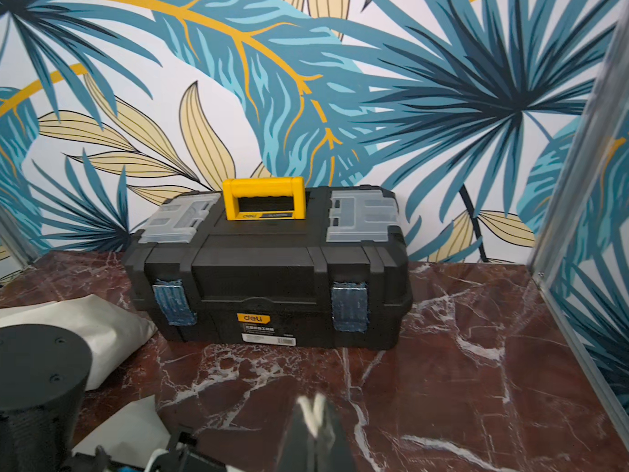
how far away is pixel (270, 355) from the camera in this shot
A rough figure will do.

490 mm

how far away is pixel (79, 351) from the camera in this shot
A rough figure will do.

173 mm

how far away is pixel (49, 281) from the camera in this shot
A rough figure will do.

686 mm

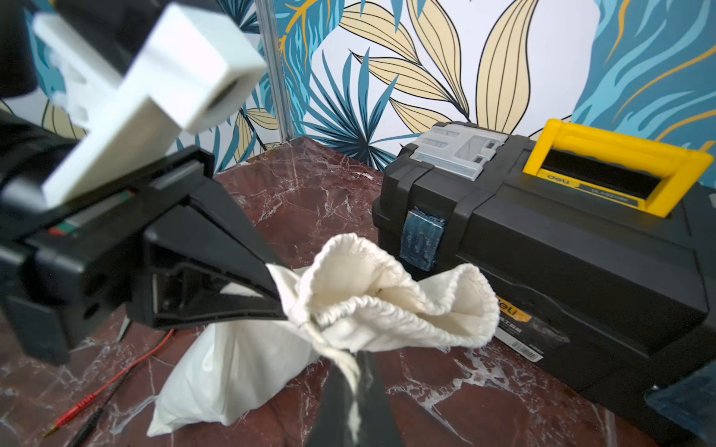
how far away is pixel (485, 404) from the camera in this shot
A rough figure will do.

284 mm

how far away is pixel (414, 214) from the camera in this shot
A rough figure will do.

302 mm

how far away is pixel (530, 106) from the camera in this shot
A rough figure will do.

385 mm

